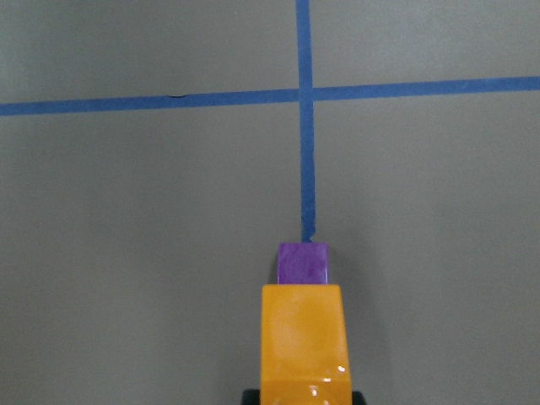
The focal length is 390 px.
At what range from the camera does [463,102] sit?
0.27 m

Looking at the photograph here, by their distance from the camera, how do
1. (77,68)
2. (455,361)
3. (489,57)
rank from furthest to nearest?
(77,68)
(489,57)
(455,361)

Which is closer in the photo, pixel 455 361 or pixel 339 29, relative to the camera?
pixel 455 361

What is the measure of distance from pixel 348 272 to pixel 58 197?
21.9 cm

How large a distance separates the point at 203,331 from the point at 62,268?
0.12 metres

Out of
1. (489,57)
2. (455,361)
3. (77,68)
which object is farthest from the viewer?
(77,68)

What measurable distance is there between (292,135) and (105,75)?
15.4 centimetres

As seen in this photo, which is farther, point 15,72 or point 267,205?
point 15,72

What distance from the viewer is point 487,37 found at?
27.4 cm

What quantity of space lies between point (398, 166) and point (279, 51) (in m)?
0.12

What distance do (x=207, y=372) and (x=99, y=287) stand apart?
3.86 inches

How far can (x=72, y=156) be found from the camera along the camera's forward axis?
0.29m

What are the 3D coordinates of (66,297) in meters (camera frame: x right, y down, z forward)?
(-0.148, 0.069, 0.281)

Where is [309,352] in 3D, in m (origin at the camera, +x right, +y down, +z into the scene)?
(0.015, 0.059, 0.152)

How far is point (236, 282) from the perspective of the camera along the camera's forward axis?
27.0cm

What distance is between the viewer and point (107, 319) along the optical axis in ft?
0.91

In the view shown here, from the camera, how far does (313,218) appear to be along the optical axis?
0.888ft

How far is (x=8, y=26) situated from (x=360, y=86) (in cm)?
28.8

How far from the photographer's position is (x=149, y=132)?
292 mm

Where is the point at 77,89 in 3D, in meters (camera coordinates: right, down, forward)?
(-0.150, -0.087, 0.302)

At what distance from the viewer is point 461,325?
0.25 meters

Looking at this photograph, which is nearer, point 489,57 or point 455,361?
point 455,361

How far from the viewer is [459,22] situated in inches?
10.94
